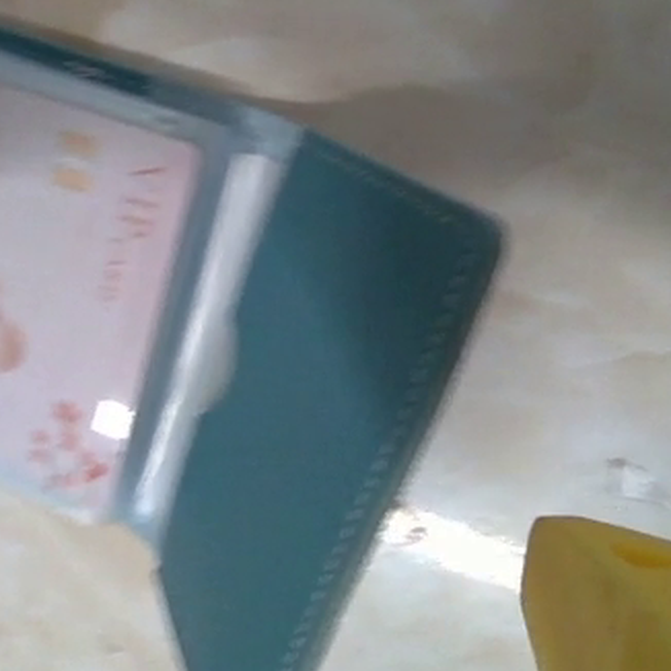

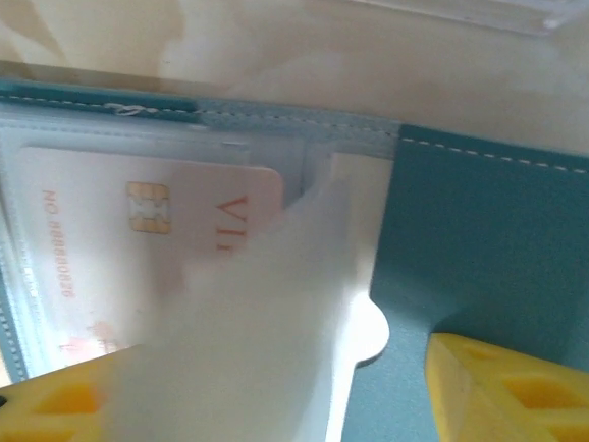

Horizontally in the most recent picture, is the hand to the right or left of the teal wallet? left
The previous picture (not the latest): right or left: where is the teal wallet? left
